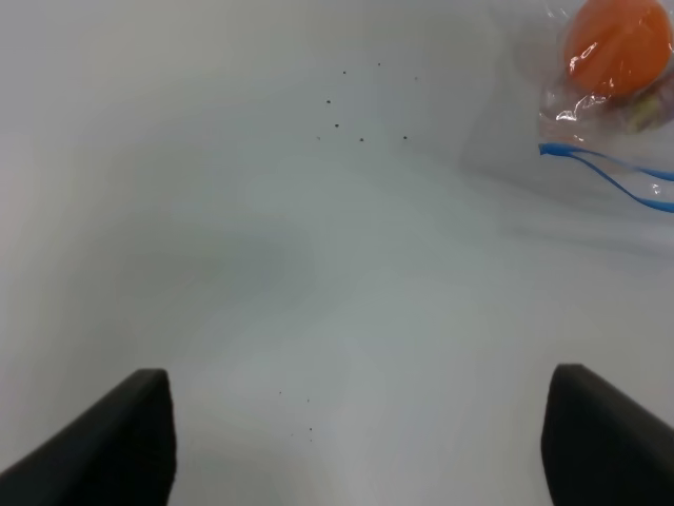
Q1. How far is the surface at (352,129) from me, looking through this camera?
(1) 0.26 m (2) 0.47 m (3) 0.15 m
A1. 2

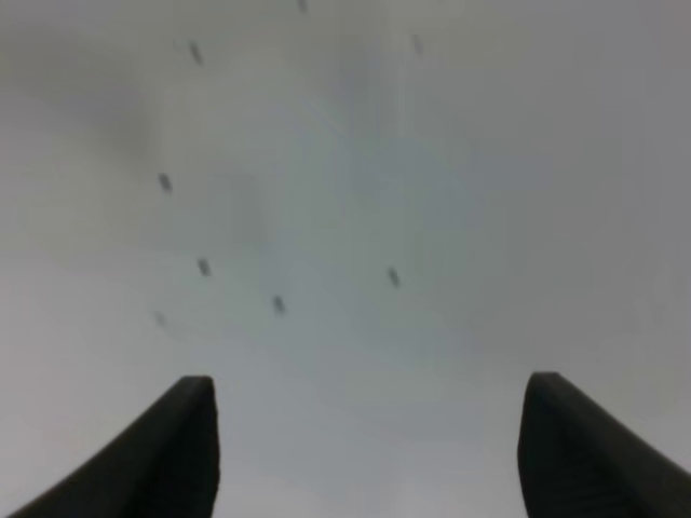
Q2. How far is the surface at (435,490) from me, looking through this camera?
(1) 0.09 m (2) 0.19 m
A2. 2

